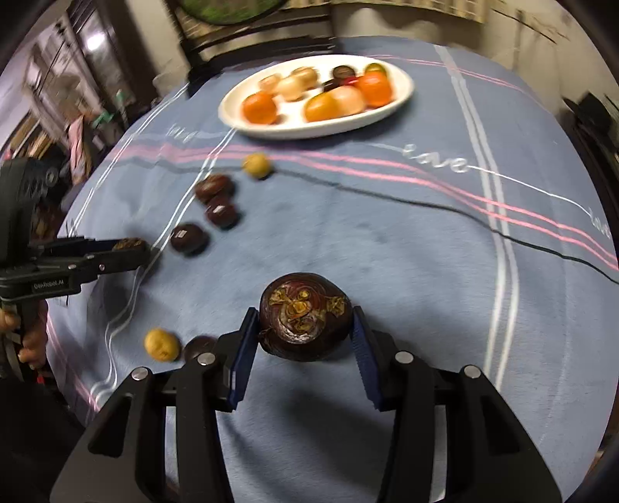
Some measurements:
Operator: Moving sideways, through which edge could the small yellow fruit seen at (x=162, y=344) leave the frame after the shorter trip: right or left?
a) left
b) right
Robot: a
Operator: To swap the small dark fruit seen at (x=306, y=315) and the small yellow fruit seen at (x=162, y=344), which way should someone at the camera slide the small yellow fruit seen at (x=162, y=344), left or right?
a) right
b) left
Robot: a
